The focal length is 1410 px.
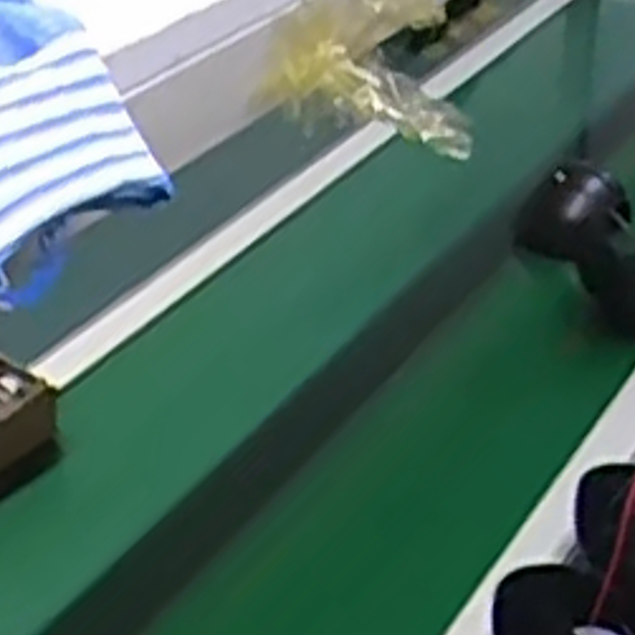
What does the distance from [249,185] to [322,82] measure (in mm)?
629

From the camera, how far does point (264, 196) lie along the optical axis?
122.7 cm

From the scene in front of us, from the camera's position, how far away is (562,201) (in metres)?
1.334

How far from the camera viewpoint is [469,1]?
193.3 cm

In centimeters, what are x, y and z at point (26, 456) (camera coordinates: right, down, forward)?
(-22.8, 10.9, 110.7)

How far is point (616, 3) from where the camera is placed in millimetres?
2586

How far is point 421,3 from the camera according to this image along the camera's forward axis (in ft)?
2.111

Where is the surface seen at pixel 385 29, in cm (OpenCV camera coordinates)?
(3.1, -12.9, 63.0)

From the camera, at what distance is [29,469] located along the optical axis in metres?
1.112

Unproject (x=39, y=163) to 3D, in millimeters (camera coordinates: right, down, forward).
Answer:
(-83, -46, 419)

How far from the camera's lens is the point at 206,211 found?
3.895 feet

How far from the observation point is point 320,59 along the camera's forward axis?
1.881 feet

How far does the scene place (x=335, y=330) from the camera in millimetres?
1342
